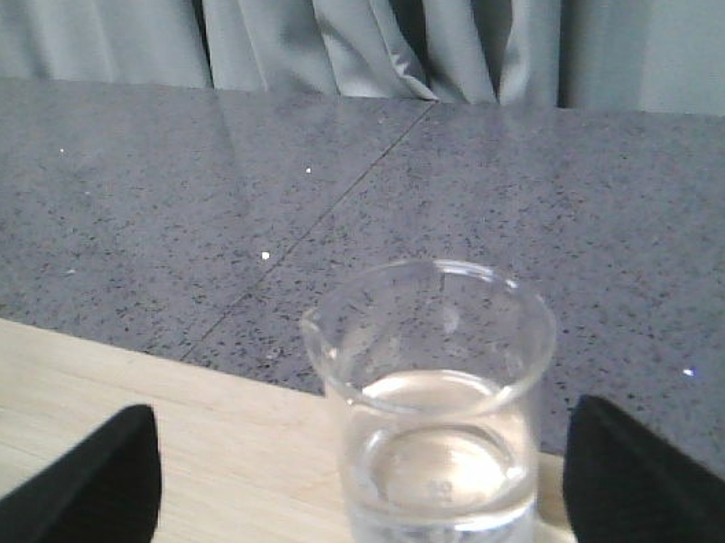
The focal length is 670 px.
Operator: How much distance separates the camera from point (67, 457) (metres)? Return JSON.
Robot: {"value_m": 0.09}
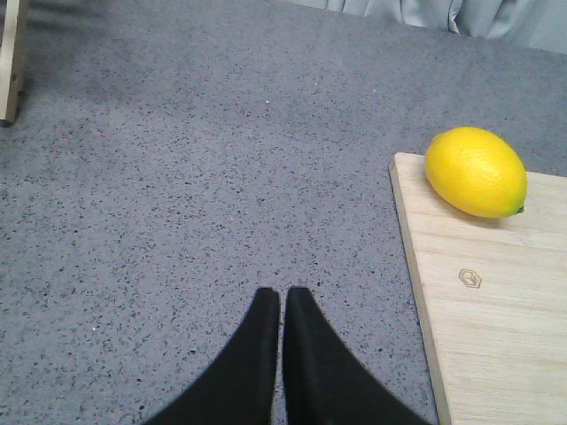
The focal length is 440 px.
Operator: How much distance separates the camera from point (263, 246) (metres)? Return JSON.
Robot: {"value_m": 0.35}
